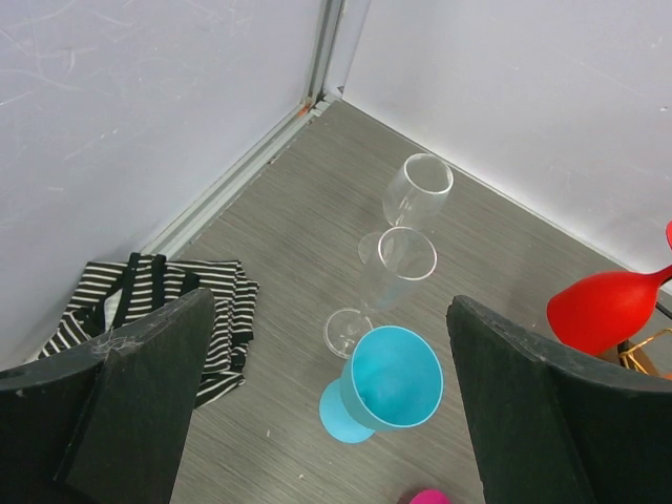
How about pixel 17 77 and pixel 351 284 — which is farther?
pixel 351 284

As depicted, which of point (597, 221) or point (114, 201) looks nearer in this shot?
point (114, 201)

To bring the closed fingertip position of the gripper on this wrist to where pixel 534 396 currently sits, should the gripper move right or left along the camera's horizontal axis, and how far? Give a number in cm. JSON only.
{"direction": "right", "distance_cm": 4.4}

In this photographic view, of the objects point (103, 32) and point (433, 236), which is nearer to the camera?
point (103, 32)

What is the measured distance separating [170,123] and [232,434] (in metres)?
0.358

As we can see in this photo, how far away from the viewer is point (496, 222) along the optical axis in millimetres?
690

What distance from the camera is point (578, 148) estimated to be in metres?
0.629

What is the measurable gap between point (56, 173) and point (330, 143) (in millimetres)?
426

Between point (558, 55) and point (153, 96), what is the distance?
0.521 m

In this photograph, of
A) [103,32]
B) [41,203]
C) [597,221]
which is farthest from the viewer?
[597,221]

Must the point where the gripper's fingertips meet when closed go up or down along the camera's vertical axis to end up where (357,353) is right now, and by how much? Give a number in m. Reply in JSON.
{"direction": "down", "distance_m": 0.073}

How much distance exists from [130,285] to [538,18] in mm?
617

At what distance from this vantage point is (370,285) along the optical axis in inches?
15.29

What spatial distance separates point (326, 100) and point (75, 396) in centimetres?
76.9

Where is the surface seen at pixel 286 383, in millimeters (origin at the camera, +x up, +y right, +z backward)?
(-152, -59, -483)

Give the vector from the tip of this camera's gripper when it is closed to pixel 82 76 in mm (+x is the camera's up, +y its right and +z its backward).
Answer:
(165, -209, -189)

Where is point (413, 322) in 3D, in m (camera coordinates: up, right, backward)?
(-0.093, 0.105, -0.560)

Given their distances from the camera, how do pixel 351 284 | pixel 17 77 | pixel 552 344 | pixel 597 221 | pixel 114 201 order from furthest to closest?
pixel 597 221 → pixel 351 284 → pixel 114 201 → pixel 17 77 → pixel 552 344

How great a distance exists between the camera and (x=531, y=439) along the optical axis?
8.7cm

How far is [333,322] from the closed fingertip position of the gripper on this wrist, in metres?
0.391

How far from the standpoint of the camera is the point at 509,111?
64.0 cm

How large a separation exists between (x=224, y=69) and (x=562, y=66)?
0.456 meters

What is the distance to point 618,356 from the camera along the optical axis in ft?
1.928

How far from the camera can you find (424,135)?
745 mm

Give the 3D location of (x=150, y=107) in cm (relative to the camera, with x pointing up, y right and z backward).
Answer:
(15.6, -19.7, -43.3)

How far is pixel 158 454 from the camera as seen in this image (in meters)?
0.103

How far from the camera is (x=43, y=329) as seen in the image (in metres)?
0.472
